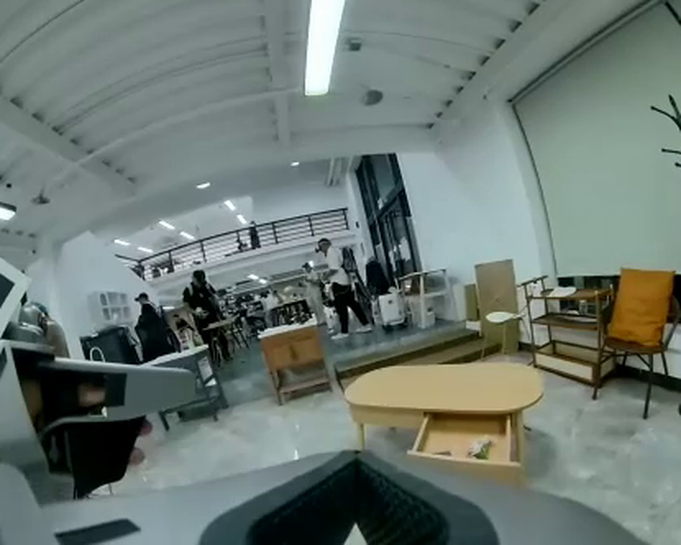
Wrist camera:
Give me the depth of the table seen at (443, 389).
Answer: Close to 1.00 metres.
Give me the depth of the open drawer seen at (468, 439).
Answer: Close to 0.75 metres.
Give me the depth of pixel (539, 412).
Answer: Close to 1.15 metres.
Give me the depth of pixel (381, 334).
Answer: Close to 3.35 metres.
